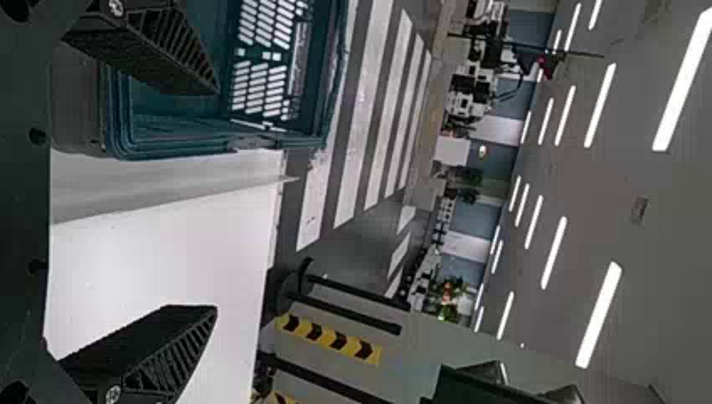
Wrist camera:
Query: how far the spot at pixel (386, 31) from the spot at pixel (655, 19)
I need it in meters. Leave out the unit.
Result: 3.44
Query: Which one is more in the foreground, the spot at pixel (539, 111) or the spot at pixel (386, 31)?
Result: spot at pixel (386, 31)
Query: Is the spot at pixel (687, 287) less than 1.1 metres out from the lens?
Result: No
